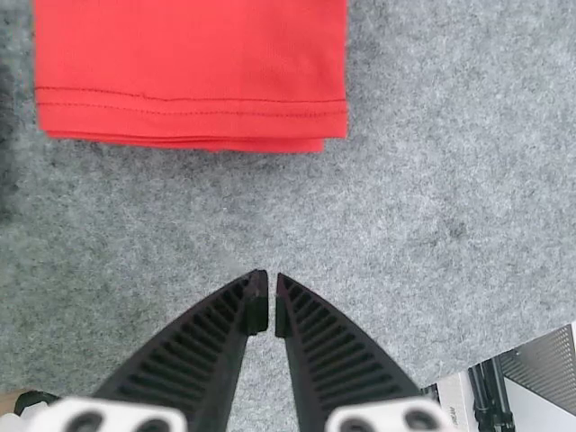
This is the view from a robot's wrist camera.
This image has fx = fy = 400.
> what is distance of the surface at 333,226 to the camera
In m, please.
Approx. 0.246 meters.
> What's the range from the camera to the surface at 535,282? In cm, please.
Approx. 30.0 centimeters.
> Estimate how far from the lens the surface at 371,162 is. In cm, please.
Approx. 24.8 centimeters.
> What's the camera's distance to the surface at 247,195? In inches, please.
Approx. 9.0 inches.
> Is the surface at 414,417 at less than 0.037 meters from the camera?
No.
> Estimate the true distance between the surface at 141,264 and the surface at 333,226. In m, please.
Approx. 0.110 meters.
